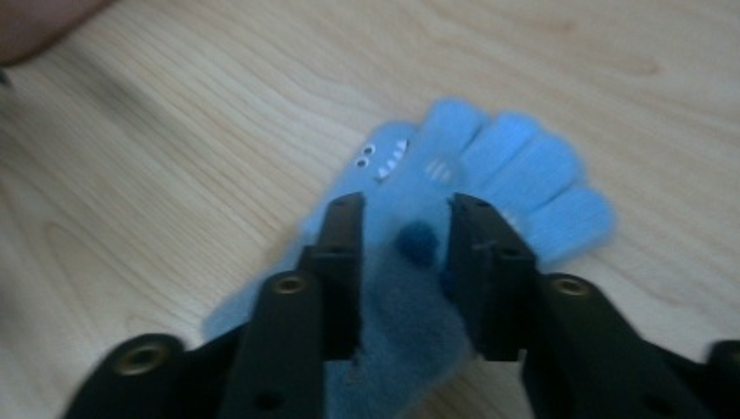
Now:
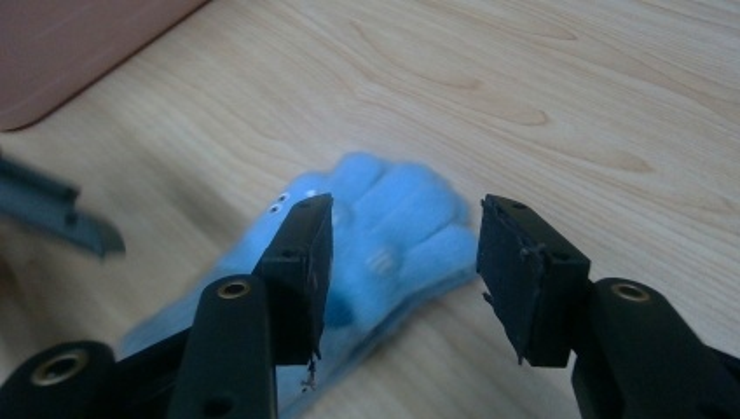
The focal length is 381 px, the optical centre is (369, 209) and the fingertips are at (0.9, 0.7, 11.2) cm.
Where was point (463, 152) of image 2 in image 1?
[564, 103]
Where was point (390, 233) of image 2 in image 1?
[508, 193]
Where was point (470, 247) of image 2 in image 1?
[606, 212]
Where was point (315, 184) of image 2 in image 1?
[405, 135]
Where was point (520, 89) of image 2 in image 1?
[622, 32]
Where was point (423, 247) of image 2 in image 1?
[548, 210]
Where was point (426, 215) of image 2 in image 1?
[546, 175]
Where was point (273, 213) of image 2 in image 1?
[362, 167]
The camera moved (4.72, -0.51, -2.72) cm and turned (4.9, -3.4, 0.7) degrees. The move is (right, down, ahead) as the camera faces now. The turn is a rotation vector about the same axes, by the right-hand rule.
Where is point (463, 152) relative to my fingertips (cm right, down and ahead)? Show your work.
Same point in image 1: (564, 103)
Lens distortion: small
Corrected for the turn = (564, 103) rotated by (-4.9, 3.4, -0.7) degrees = (588, 132)
Shift in x = 588 - 463 = 125 px
Pixels from centre = 588 - 369 = 219 px
Depth = (focal length * move right - pixels from centre * move ahead) / shift = (381 * 4.72 - 219 * (-2.72)) / 125 = (1798.32 - (-595.68)) / 125 = 2394 / 125 = 19.2 cm
Right of the camera = (x - centre x) * depth / focal length = (463 - 369) * 19.2 / 381 = 4.7 cm
Down from the camera = (y - centre y) * depth / focal length = (152 - 209) * 19.2 / 381 = -2.9 cm
Offset = (right, down, depth) - fingertips = (4.7, -2.9, 19.2) - (0.9, 0.7, 11.2) = (3.8, -3.6, 8.0) cm
Would the fingertips close on that exact spot? no
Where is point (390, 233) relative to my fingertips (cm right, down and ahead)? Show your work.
Same point in image 1: (508, 193)
Lens distortion: small
Corrected for the turn = (508, 193) rotated by (-4.9, 3.4, -0.7) degrees = (534, 224)
Shift in x = 534 - 390 = 144 px
Pixels from centre = 534 - 369 = 165 px
Depth = (focal length * move right - pixels from centre * move ahead) / shift = (381 * 4.72 - 165 * (-2.72)) / 144 = (1798.32 - (-448.8)) / 144 = 2247.12 / 144 = 15.6 cm
Right of the camera = (x - centre x) * depth / focal length = (390 - 369) * 15.6 / 381 = 0.9 cm
Down from the camera = (y - centre y) * depth / focal length = (233 - 209) * 15.6 / 381 = 1.0 cm
Offset = (right, down, depth) - fingertips = (0.9, 1.0, 15.6) - (0.9, 0.7, 11.2) = (0.0, 0.3, 4.4) cm
Would the fingertips close on that exact spot? no
